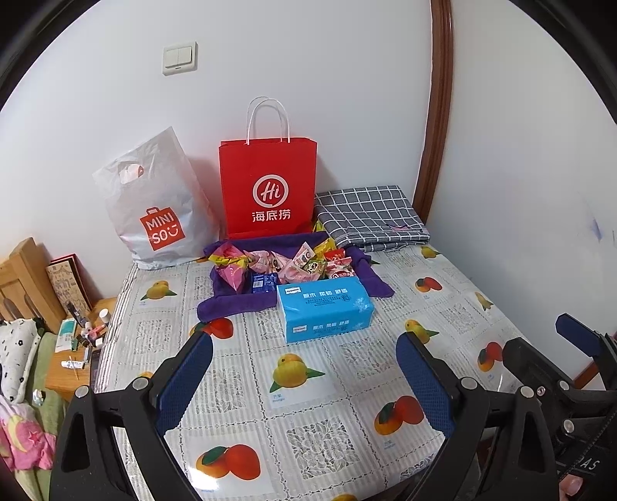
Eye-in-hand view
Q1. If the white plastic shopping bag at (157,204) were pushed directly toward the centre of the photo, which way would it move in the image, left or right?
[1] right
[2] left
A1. 1

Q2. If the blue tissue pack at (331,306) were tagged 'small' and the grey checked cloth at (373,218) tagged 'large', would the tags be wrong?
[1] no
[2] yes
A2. 1

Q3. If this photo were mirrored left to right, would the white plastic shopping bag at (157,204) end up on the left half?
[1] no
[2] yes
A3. 1

